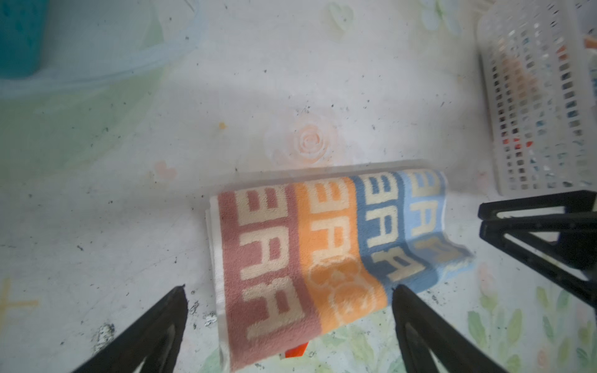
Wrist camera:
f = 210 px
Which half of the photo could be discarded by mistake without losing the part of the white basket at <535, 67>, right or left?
Left.
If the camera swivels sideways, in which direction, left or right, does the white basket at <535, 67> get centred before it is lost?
Right.
